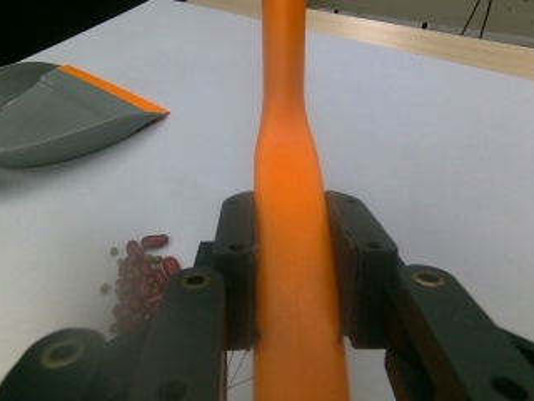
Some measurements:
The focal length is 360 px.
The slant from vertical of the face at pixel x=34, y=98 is 88 deg.
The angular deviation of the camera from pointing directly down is 43 deg.
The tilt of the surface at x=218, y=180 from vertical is 90 deg.
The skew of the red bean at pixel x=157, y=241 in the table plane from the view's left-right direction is 2 deg.
